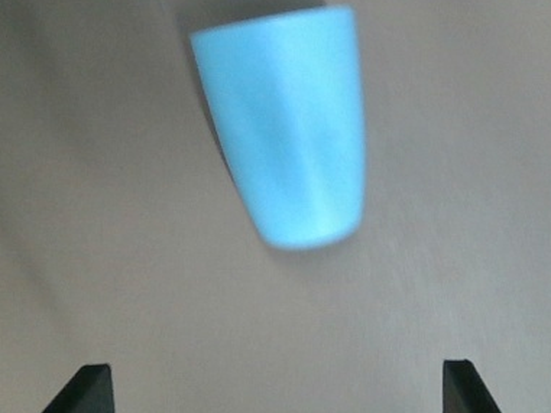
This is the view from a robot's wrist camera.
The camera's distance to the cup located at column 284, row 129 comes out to 9.8 in.
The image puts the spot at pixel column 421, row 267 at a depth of 12.7 in.
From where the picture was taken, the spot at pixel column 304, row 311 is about 12.9 in away.
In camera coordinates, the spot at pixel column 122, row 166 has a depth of 12.2 in.
